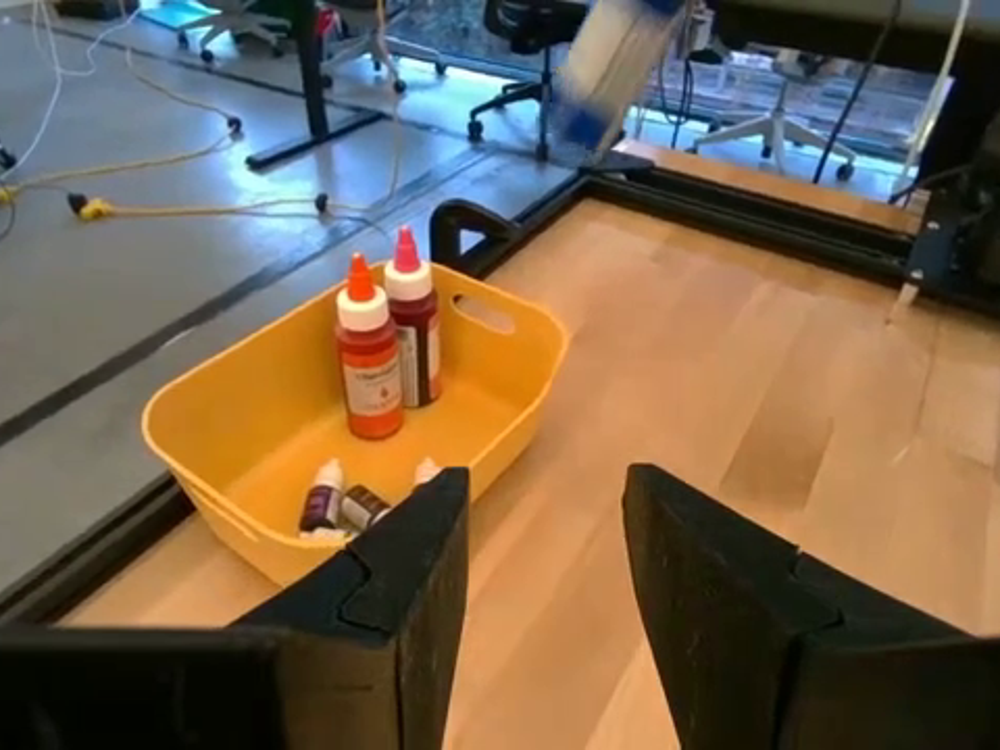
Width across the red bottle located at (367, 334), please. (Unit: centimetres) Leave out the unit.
3.2
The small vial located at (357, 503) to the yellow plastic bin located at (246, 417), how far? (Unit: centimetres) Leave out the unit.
8.2
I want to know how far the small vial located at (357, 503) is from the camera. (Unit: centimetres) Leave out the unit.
36.4
